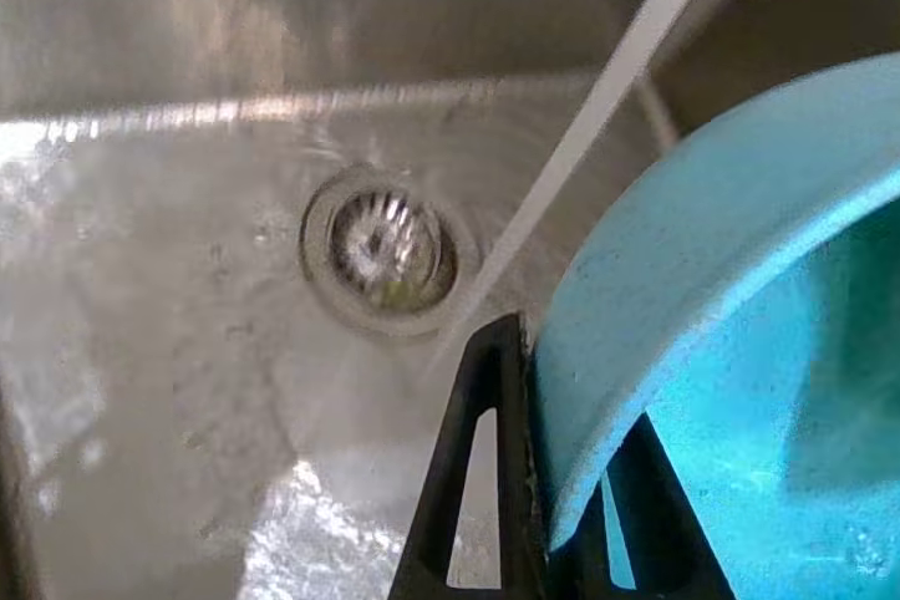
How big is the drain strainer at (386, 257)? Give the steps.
True size ≈ 10.2 cm
Endpoints: (309, 206), (449, 299)
Size in the image = √((449 - 309)² + (299 - 206)²) = 168 px
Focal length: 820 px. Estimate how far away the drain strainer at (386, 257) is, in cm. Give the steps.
Depth = focal length × true size / size in the image = 820 × 10.2 / 168 = 49.8 cm
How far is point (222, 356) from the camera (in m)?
0.449
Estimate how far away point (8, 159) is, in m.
0.432
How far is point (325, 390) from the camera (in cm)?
46.5
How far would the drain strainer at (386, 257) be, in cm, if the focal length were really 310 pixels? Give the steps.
Depth = focal length × true size / size in the image = 310 × 10.2 / 168 = 18.8 cm
